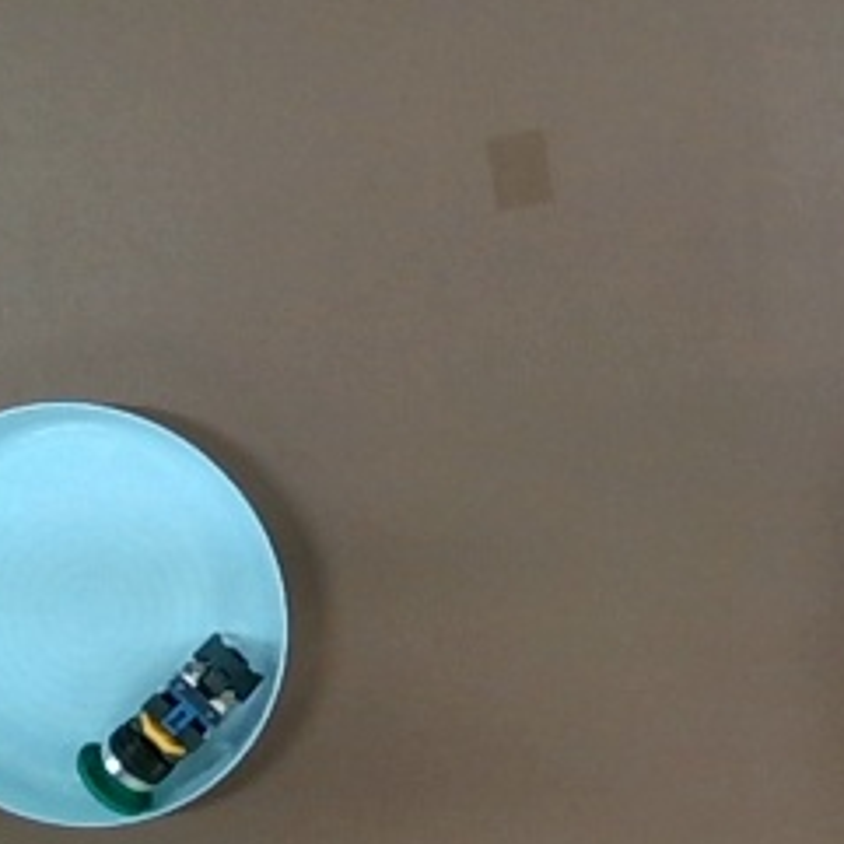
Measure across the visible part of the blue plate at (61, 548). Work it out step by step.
Actual size ≈ 18.2 cm
Opposite edges: (75, 404), (75, 824)
Size in the image = 824 - 404 = 420 px
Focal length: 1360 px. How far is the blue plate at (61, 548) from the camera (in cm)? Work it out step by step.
Depth = focal length * actual size / size in the image = 1360 * 18.2 / 420 = 58.9 cm
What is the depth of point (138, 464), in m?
0.581
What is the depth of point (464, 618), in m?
0.585
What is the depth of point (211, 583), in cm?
58.6
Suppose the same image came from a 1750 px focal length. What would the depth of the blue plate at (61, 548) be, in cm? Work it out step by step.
Depth = focal length * actual size / size in the image = 1750 * 18.2 / 420 = 75.8 cm
